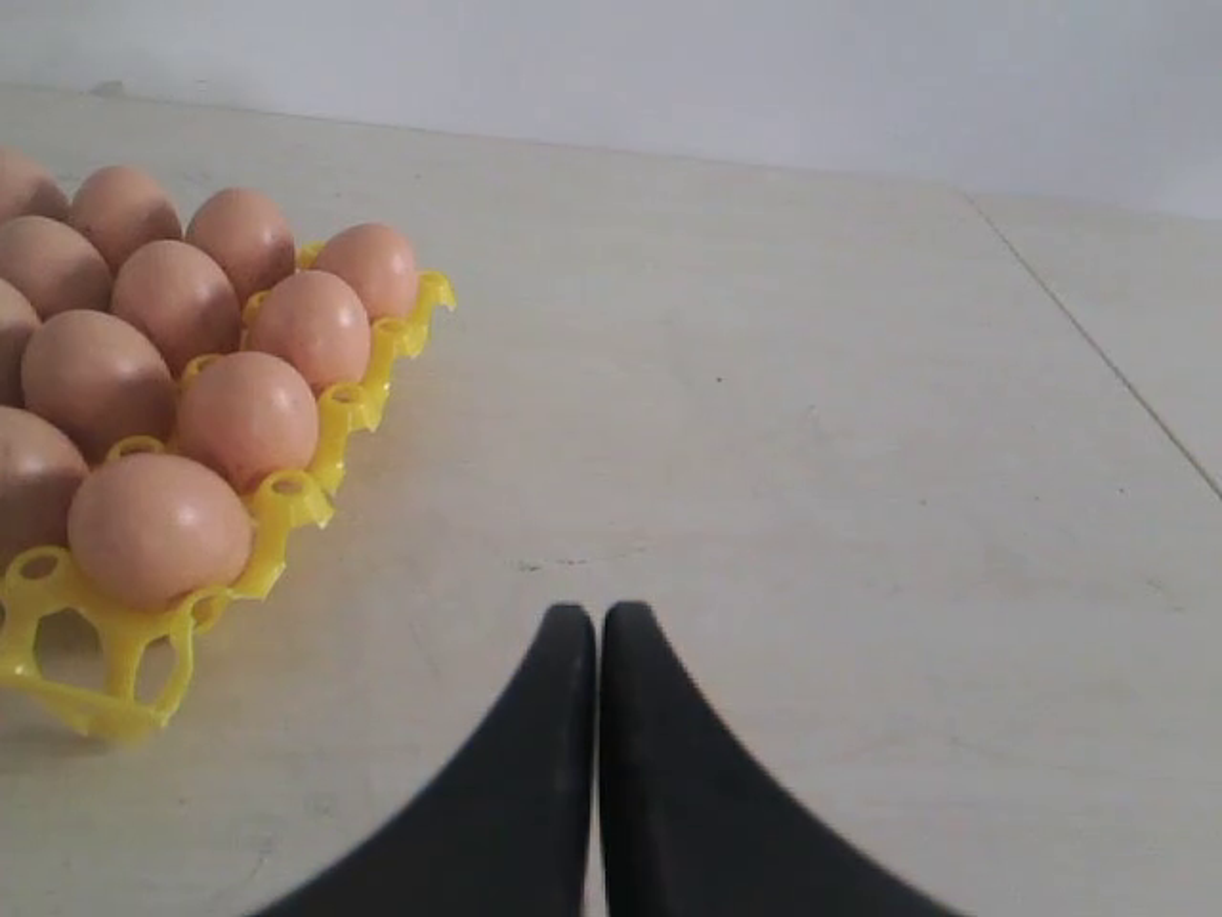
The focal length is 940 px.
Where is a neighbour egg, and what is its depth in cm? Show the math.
Position in the image: (312, 323)
Edges: (268, 296), (367, 361)
Span in pixels = sqrt((367 - 268)^2 + (361 - 296)^2) = 118 px
Physical span: about 4.1 cm
Depth = focal length * physical span / span in pixels = 940 * 4.1 / 118 = 32.7 cm
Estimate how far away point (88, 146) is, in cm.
54.4
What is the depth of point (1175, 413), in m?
0.48
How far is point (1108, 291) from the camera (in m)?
0.59
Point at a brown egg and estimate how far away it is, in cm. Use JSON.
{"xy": [96, 377], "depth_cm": 30.3}
